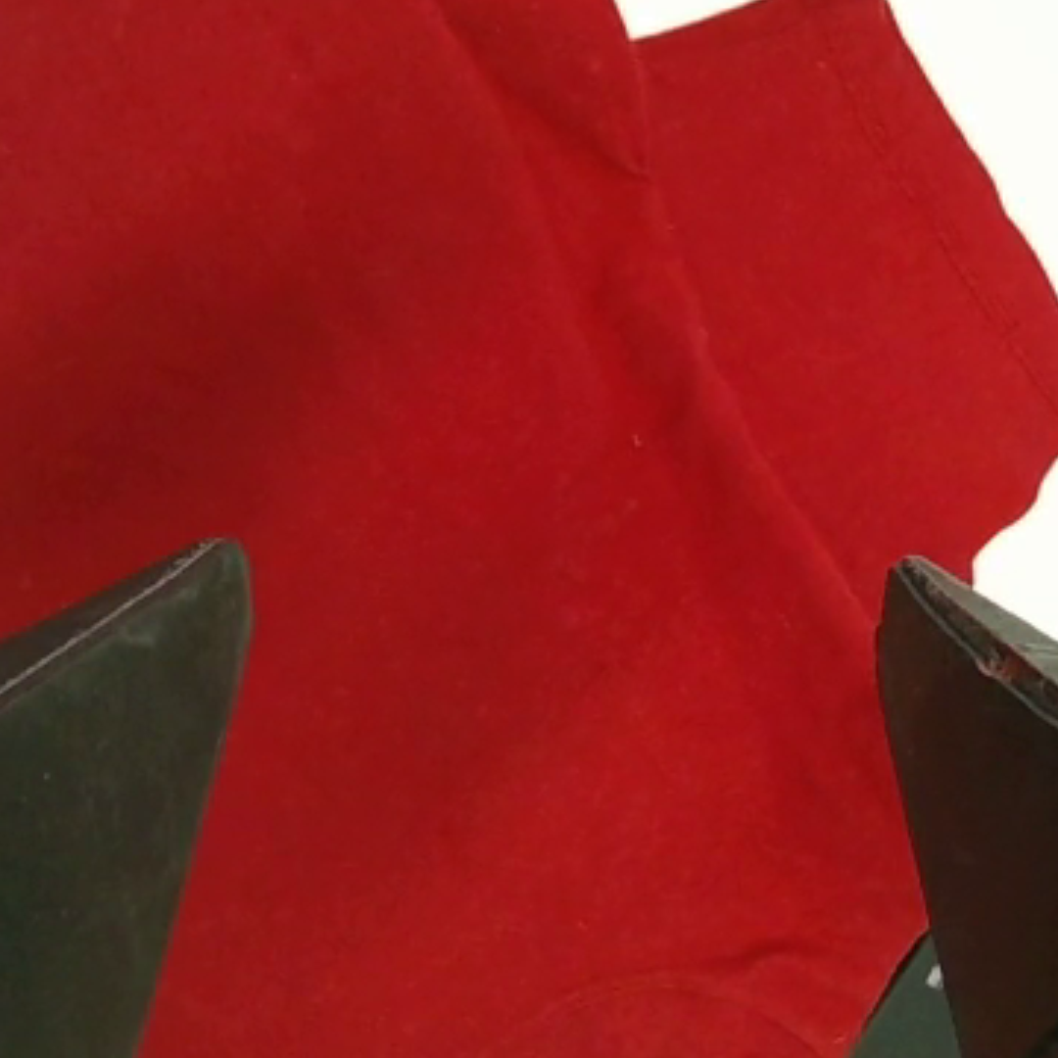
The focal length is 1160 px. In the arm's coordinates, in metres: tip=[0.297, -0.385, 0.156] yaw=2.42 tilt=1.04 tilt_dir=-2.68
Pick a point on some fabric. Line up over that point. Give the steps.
Fabric: at (168, 154)
Going straight down, the gripper lands at: (267, 539)
Gap right in the image ≈ -0.024 m
Gap up in the image ≈ 0.084 m
Image right, in the arm's axes = (cos(yaw), sin(yaw)) = (cos(2.42), sin(2.42)) = (-0.751, 0.661)
Image up, in the arm's axes = (-sin(yaw), cos(yaw)) = (-0.661, -0.751)
Move = gap right × image right + gap up × image up = -0.024 × (-0.751, 0.661) + 0.084 × (-0.661, -0.751) = (-0.038, -0.079) m
New position = tip + move = (0.297, -0.385) + (-0.038, -0.079) = (0.259, -0.464) m
Length of the move = √((-0.038)² + (-0.079)²) = 0.088 m
Lined up already (within 0.02 m)? 0.088 ≥ 0.02, so no
